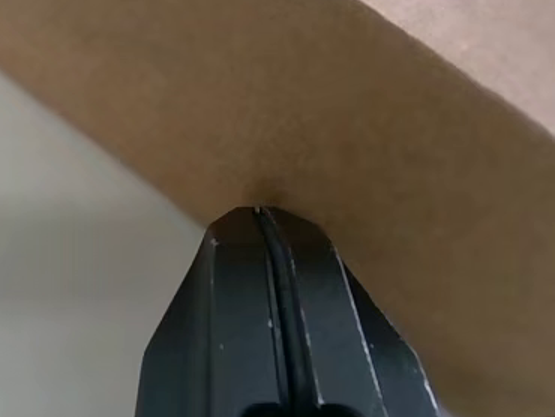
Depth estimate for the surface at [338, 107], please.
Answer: 0.080 m
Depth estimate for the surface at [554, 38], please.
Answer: 0.085 m
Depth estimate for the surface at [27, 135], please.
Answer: 0.116 m
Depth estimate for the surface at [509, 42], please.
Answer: 0.079 m
